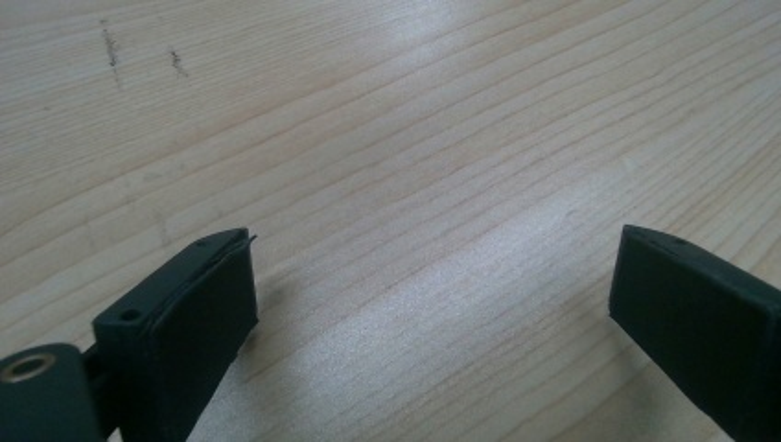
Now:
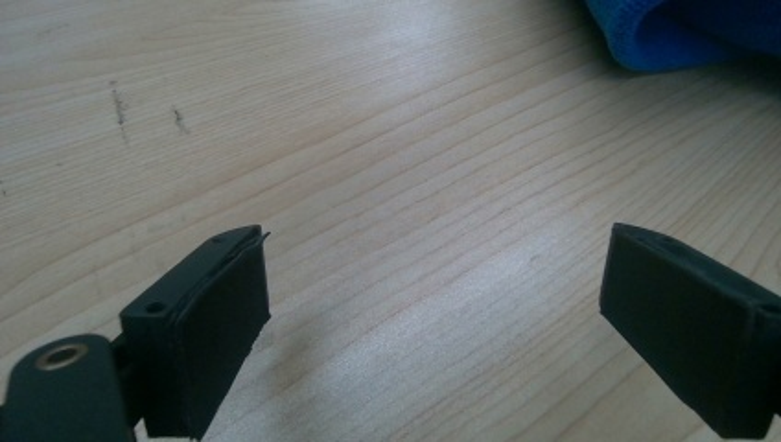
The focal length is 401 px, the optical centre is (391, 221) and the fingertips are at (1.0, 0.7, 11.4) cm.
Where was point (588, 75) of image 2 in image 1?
[629, 15]
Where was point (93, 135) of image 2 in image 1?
[82, 77]
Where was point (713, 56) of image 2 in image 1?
out of view
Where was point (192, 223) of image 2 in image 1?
[192, 172]
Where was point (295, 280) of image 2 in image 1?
[305, 234]
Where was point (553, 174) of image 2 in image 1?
[591, 122]
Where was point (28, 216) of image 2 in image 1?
[13, 163]
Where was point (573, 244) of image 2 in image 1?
[615, 198]
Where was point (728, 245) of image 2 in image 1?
out of view
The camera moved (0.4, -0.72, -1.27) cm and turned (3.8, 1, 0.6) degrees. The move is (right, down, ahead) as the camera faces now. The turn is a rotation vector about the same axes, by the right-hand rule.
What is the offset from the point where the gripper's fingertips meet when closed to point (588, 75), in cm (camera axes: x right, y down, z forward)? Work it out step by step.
Match in image 1: (629, 15)
Lens distortion: small
With the camera's turn undone = (629, 15) rotated by (-3.8, -1, -0.6) degrees = (611, 47)
Parallax in y = 47 - 75 = -28 px
Pixels from centre = 47 - 221 = -174 px
Depth = (focal length * move down - pixels from centre * move ahead) / parallax = (401 * (-0.72) - (-174) * (-1.27)) / (-28) = (-288.72 - 220.98) / (-28) = -509.7 / (-28) = 18.2 cm
Right of the camera = (x - centre x) * depth / focal length = (588 - 391) * 18.2 / 401 = 8.9 cm
Down from the camera = (y - centre y) * depth / focal length = (75 - 221) * 18.2 / 401 = -6.6 cm
From the fingertips = (right, down, depth) - fingertips = (8.9, -6.6, 18.2) - (1.0, 0.7, 11.4) = (7.9, -7.3, 6.8) cm
Would closing now pinch that exact spot? no
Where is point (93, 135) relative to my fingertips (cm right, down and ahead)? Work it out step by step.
Match in image 1: (82, 77)
Lens distortion: small
With the camera's turn undone = (82, 77) rotated by (-3.8, -1, -0.6) degrees = (76, 108)
Parallax in y = 108 - 135 = -27 px
Pixels from centre = 108 - 221 = -113 px
Depth = (focal length * move down - pixels from centre * move ahead) / parallax = (401 * (-0.72) - (-113) * (-1.27)) / (-27) = (-288.72 - 143.51) / (-27) = -432.23 / (-27) = 16.0 cm
Right of the camera = (x - centre x) * depth / focal length = (93 - 391) * 16.0 / 401 = -11.9 cm
Down from the camera = (y - centre y) * depth / focal length = (135 - 221) * 16.0 / 401 = -3.4 cm
From the fingertips = (right, down, depth) - fingertips = (-11.9, -3.4, 16.0) - (1.0, 0.7, 11.4) = (-12.9, -4.1, 4.6) cm
Would closing now pinch that exact spot? no
